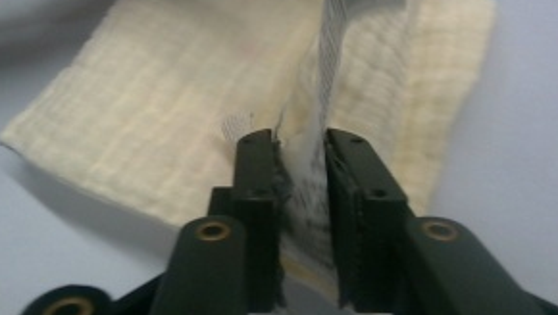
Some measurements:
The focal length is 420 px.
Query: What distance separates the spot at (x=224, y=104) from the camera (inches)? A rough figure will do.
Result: It's about 6 in away.
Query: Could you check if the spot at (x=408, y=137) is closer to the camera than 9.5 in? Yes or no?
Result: yes
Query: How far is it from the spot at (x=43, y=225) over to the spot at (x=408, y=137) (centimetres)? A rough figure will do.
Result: I'd say 13 cm.
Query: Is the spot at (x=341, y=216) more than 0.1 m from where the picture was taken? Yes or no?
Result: no
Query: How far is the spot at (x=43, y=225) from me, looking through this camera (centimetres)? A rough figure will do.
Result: Looks like 15 cm.
